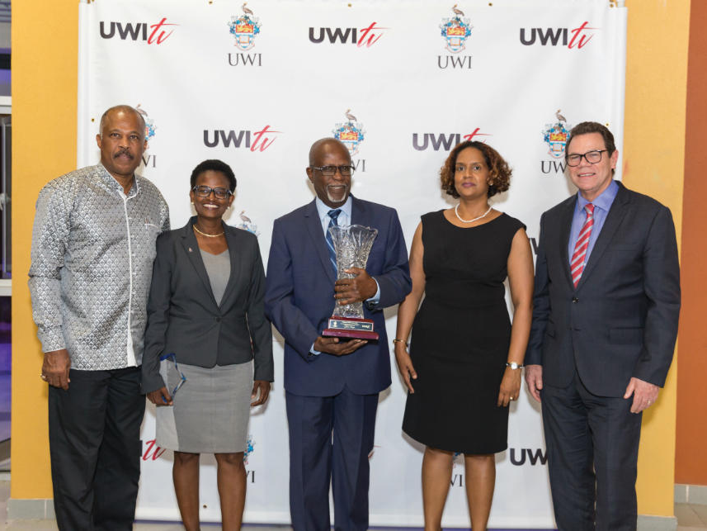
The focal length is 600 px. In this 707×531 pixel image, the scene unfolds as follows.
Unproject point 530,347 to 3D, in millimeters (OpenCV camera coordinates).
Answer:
(743, 344, 2514)

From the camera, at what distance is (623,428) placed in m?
2.22

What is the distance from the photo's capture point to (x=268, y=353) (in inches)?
103

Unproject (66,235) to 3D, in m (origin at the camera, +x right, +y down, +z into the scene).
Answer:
(-1.13, -0.12, 2.34)

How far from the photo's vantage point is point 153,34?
10.3 ft

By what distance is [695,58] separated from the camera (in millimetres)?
3468

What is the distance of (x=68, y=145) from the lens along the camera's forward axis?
3.24 meters

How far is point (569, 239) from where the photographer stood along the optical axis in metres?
2.37

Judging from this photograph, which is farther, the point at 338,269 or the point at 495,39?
the point at 495,39

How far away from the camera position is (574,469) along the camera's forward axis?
235 centimetres

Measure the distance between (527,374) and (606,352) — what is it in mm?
402

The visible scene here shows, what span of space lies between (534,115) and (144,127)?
197 centimetres

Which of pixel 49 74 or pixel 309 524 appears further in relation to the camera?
pixel 49 74

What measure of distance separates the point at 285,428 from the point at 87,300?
4.53 feet

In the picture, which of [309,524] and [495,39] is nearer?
[309,524]

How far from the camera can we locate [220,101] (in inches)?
125

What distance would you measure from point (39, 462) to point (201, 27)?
2.54 m

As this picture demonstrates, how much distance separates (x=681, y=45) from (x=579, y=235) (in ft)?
5.15

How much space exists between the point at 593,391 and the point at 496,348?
0.43 m

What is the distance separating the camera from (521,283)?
2.50 meters

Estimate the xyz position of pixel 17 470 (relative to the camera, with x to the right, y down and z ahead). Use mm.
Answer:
(-1858, 1132, 3285)
